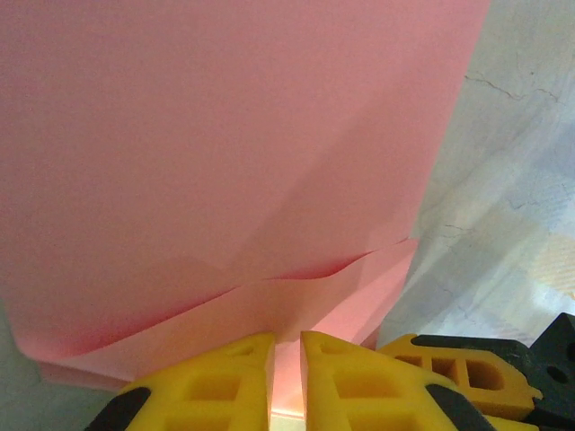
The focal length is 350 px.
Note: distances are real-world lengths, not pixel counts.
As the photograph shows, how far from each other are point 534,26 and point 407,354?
11.3 cm

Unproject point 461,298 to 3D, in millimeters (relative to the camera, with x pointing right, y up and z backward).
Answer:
(93, -43, -182)

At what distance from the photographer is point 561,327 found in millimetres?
130

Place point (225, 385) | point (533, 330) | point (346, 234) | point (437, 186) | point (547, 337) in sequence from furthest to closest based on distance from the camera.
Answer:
1. point (533, 330)
2. point (547, 337)
3. point (437, 186)
4. point (346, 234)
5. point (225, 385)

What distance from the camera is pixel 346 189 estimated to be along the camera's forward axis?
84 millimetres

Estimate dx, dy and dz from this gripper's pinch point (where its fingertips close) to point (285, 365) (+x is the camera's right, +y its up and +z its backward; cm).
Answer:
(0.0, -0.7, -0.6)

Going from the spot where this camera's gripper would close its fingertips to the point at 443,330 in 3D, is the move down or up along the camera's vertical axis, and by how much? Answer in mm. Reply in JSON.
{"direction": "down", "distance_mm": 26}

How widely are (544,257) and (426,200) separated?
22.4cm

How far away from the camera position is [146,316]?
6.5cm

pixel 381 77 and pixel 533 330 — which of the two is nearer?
pixel 381 77

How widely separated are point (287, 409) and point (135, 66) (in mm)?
106

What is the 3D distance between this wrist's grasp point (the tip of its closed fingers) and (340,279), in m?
0.024

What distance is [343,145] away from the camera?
7.7 cm

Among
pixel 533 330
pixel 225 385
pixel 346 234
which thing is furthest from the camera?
pixel 533 330

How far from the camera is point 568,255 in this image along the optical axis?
0.339 m

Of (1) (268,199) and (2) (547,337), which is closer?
(1) (268,199)

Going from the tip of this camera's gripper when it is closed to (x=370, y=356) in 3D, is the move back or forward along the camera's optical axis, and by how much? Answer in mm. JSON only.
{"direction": "back", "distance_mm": 19}

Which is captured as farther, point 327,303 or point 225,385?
point 327,303

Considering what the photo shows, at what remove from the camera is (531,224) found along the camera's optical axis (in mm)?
205

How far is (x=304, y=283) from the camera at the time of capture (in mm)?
88

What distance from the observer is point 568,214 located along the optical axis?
255mm

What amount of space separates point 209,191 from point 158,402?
3.7 cm

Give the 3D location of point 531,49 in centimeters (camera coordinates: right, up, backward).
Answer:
(8.0, 5.4, -11.2)

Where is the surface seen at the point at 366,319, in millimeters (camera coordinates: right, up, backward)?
(28, -34, -118)

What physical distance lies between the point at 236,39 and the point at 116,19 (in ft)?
0.056

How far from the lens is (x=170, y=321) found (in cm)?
6.7

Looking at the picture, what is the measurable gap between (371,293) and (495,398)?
0.157ft
